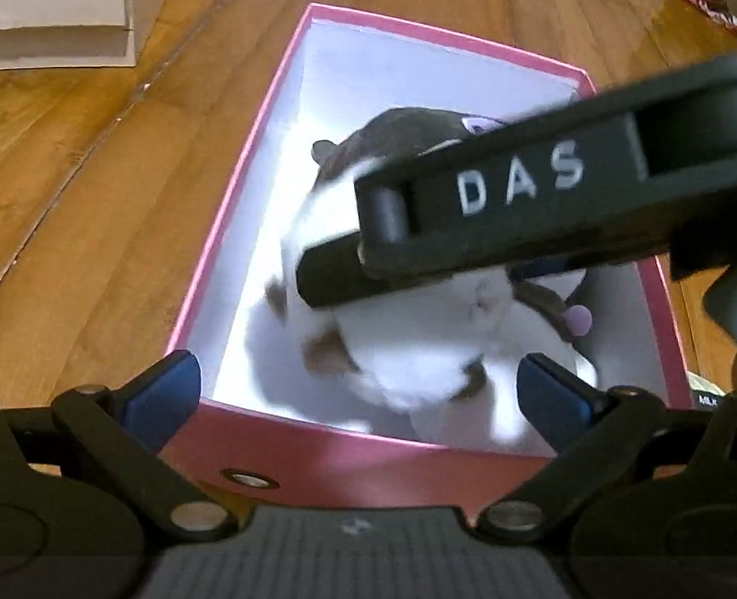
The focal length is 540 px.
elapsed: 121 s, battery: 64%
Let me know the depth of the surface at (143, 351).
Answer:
~11.1 inches
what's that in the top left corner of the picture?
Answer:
it looks like part of a piece of brown cardboard.
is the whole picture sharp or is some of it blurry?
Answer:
some of it is blurry, and the picture looks a bit soft overall.
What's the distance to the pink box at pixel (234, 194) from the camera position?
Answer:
~8.1 inches
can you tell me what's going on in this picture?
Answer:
a black gripper is over an open pink box with a white interior on a wooden floor, with what look like grey and white plush toys in it, and another black arm marked "das" reaches across.
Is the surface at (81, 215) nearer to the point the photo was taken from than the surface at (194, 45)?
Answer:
yes
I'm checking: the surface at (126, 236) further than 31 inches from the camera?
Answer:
no
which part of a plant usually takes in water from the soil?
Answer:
the roots
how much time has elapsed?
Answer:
121 seconds
